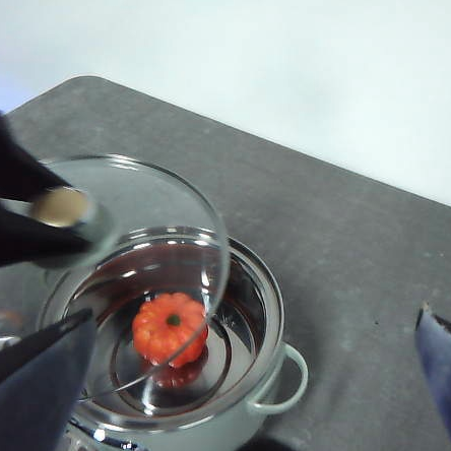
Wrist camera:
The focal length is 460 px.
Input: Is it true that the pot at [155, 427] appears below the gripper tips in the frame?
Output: Yes.
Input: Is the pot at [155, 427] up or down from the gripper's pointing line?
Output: Shift down.
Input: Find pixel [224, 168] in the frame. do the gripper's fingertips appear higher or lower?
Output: The gripper's fingertips are lower in the frame.
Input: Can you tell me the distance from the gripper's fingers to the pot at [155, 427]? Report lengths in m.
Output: I estimate 0.286 metres.
